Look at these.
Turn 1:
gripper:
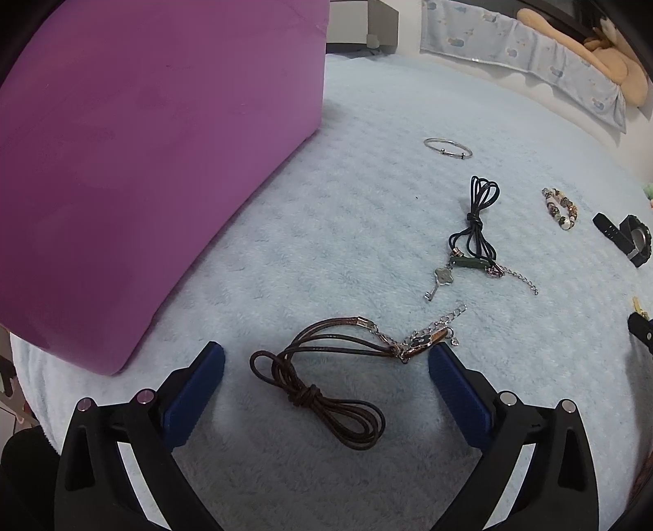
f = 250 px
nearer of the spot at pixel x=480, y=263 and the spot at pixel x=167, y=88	the spot at pixel x=167, y=88
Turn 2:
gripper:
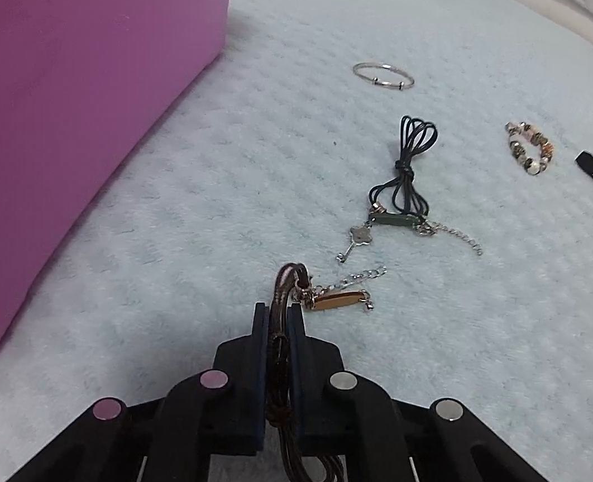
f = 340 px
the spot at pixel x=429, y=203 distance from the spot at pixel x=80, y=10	192 millimeters
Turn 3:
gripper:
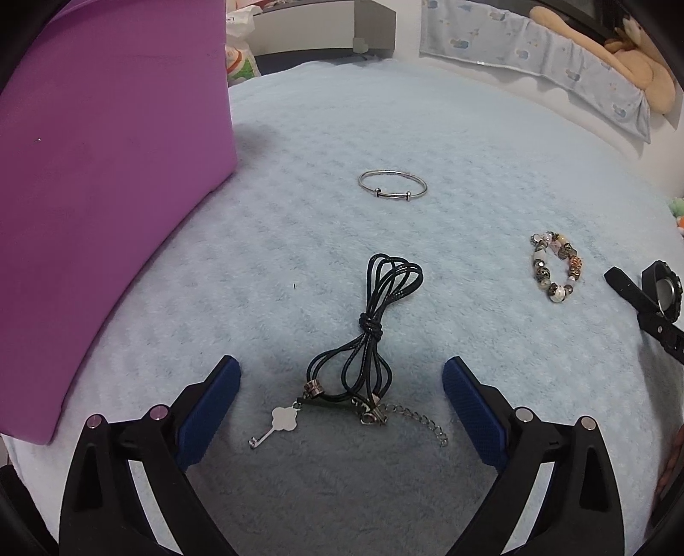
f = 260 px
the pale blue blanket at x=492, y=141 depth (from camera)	265 millimeters
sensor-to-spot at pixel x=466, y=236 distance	158 millimeters
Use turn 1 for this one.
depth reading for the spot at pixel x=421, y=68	619 millimeters
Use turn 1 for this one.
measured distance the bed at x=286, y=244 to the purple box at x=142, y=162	90 millimeters
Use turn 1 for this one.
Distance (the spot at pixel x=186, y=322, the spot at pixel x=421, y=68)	954 millimeters
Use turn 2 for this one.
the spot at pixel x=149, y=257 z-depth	144 millimeters
